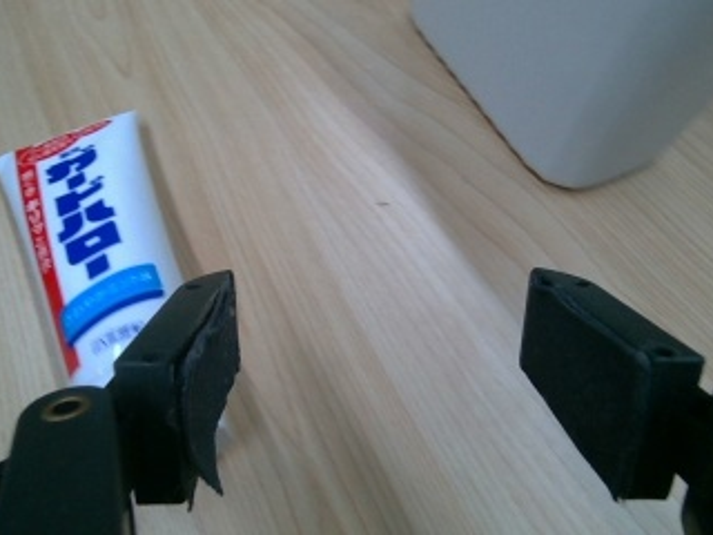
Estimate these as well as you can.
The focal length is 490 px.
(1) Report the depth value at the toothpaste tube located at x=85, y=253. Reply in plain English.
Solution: Its depth is about 15.3 centimetres.
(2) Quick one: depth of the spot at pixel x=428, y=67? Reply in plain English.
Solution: Approximately 24.4 centimetres.
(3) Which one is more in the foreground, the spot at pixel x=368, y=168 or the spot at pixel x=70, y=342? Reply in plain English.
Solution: The spot at pixel x=70, y=342 is closer to the camera.
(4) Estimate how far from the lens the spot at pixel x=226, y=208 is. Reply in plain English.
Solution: About 20.0 centimetres.
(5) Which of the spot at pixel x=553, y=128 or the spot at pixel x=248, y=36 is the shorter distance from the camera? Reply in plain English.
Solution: It looks like the spot at pixel x=553, y=128 is nearer.
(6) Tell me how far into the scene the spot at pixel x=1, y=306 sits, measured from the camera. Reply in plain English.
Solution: 17.6 centimetres.
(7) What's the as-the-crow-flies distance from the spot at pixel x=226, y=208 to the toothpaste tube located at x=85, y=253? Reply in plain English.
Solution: Close to 6.1 centimetres.
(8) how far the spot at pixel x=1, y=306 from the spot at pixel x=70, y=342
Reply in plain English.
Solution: Around 5.7 centimetres, point to point.
